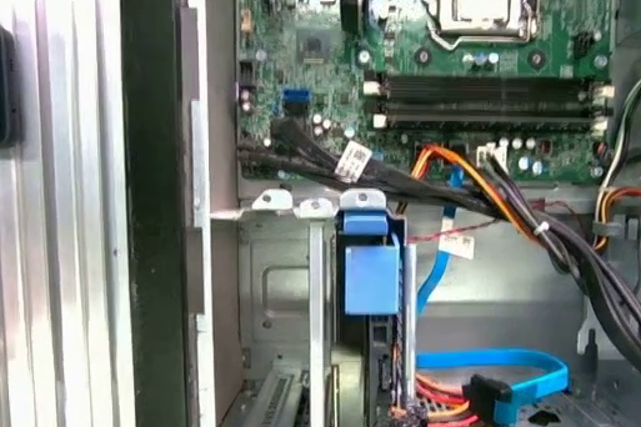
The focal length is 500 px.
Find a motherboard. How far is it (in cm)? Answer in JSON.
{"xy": [397, 46], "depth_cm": 31.9}
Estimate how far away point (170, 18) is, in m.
0.164
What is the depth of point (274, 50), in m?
0.316
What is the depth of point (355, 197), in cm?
18.6
